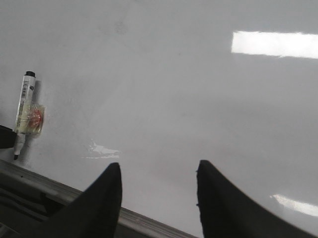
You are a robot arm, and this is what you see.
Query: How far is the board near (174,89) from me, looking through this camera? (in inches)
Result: I'd say 12.0 in.
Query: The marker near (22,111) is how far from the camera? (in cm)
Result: I'd say 35.8 cm.
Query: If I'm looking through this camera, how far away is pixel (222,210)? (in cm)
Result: Somewhere near 8.0 cm.
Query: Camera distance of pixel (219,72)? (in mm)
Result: The depth is 288 mm.
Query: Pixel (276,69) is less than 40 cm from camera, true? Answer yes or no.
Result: Yes.
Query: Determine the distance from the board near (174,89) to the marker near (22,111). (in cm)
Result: Best guess: 22.6 cm.
